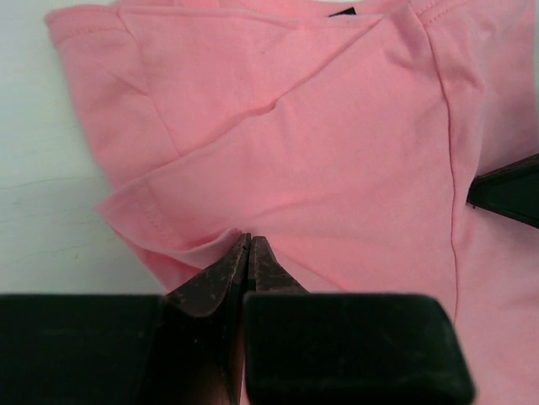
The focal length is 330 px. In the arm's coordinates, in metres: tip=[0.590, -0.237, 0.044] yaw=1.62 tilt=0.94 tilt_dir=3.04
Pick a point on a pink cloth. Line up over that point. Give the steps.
Pink cloth: at (335, 137)
Going straight down, the gripper lands at: (247, 241)
Gap right in the picture ≈ 0.045 m
Gap up in the picture ≈ 0.052 m
Picture right, in the arm's axes = (cos(yaw), sin(yaw)) = (cos(1.62), sin(1.62)) = (-0.049, 0.999)
Picture up, in the arm's axes = (-sin(yaw), cos(yaw)) = (-0.999, -0.049)
Move = gap right × picture right + gap up × picture up = 0.045 × (-0.049, 0.999) + 0.052 × (-0.999, -0.049) = (-0.054, 0.042) m
New position = tip + move = (0.590, -0.237) + (-0.054, 0.042) = (0.536, -0.195) m
Length of the move = √((-0.054)² + 0.042²) = 0.068 m
Lined up before moving (within 0.02 m)? 0.068 ≥ 0.02, so no
